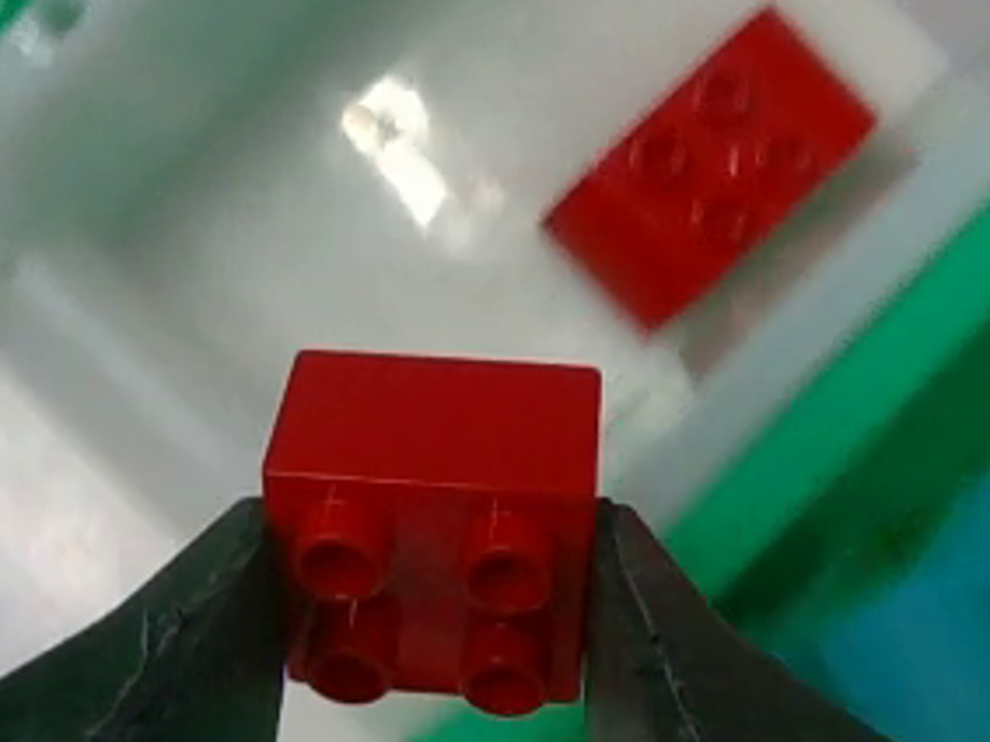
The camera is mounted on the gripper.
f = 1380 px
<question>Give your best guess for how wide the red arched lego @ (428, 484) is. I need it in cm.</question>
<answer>About 3.0 centimeters</answer>
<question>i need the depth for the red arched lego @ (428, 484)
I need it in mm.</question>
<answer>About 127 millimeters</answer>
